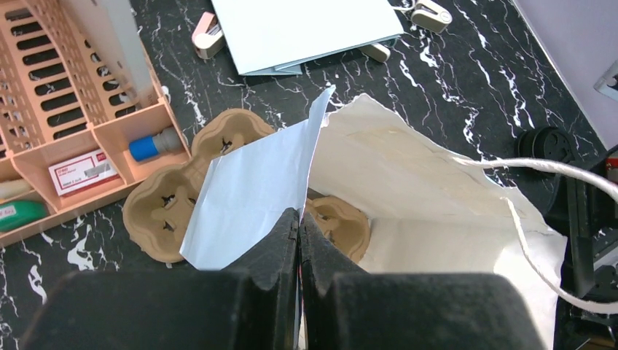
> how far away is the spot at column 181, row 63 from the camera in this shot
It's 467 millimetres away.
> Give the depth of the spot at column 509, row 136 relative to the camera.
Approximately 544 millimetres.
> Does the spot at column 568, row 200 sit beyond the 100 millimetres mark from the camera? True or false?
True
